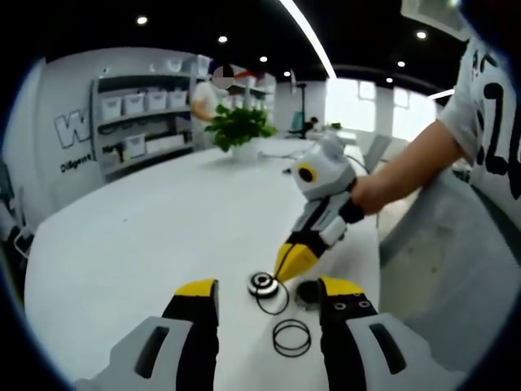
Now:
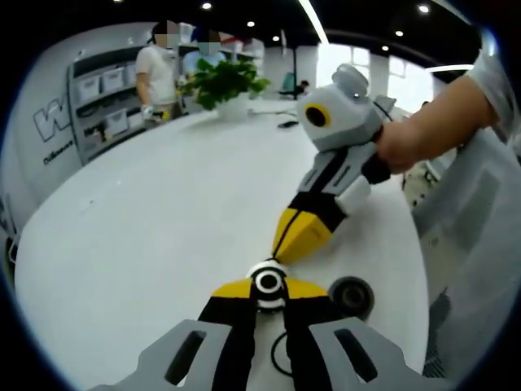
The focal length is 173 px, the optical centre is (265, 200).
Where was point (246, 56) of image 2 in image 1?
[258, 91]
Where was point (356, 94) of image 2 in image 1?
moved
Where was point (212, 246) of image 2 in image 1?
[230, 260]
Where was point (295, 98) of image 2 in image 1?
[303, 136]
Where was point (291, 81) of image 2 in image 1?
[299, 119]
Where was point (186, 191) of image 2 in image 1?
[209, 223]
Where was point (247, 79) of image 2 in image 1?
[258, 126]
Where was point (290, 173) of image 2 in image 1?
[286, 214]
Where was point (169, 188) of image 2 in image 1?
[196, 220]
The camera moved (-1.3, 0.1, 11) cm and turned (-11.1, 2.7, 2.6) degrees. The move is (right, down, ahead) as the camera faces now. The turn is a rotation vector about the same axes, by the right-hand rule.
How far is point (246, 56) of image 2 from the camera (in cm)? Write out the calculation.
Match in image 1: (258, 91)
Lens distortion: too large to triangulate
Depth ≈ 282.1 cm
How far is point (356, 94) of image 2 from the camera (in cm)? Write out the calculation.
Match in image 1: it moved, so can't triangulate
Depth ≈ 12.5 cm
